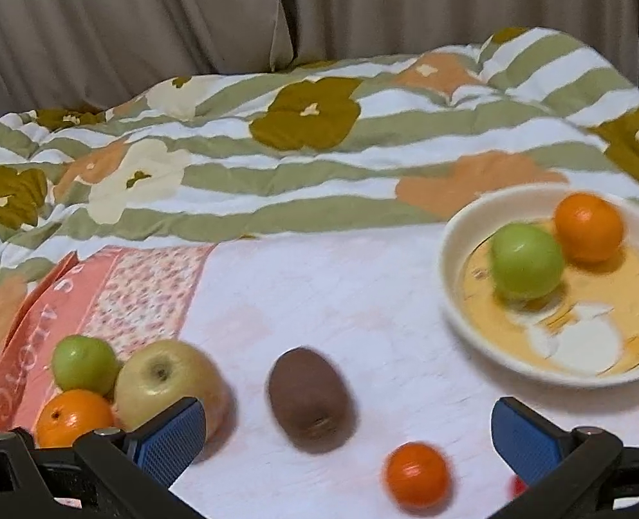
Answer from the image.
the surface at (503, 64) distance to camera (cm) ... 103.2
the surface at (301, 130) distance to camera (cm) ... 97.0
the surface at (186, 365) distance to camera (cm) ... 27.7
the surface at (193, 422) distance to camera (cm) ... 11.9
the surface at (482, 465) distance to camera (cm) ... 24.4
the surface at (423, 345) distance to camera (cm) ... 31.8
